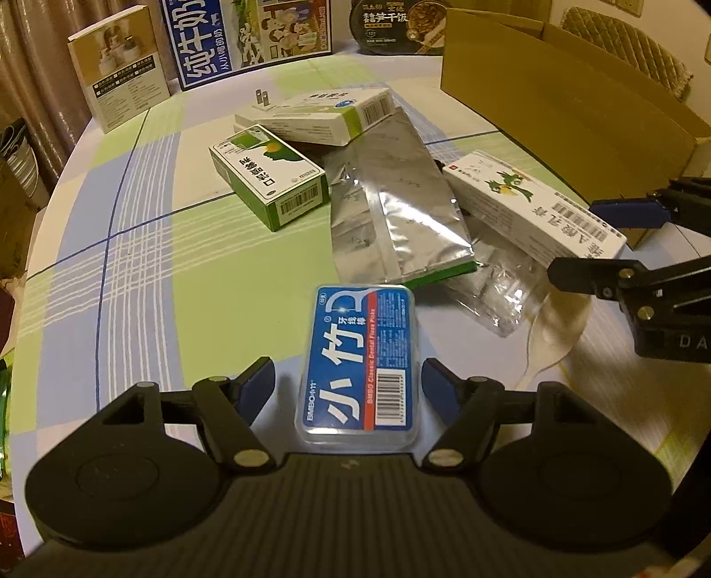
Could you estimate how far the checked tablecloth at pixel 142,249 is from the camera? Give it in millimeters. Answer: About 241 millimeters.
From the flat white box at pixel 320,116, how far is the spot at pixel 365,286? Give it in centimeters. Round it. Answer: About 15 centimeters.
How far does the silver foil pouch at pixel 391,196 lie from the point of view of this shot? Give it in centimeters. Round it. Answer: About 19 centimeters.
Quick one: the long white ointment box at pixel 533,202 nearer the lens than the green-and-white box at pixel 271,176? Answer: Yes.
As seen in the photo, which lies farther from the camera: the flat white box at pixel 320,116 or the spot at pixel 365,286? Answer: The flat white box at pixel 320,116.
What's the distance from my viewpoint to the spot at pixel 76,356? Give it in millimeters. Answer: About 182 millimeters.
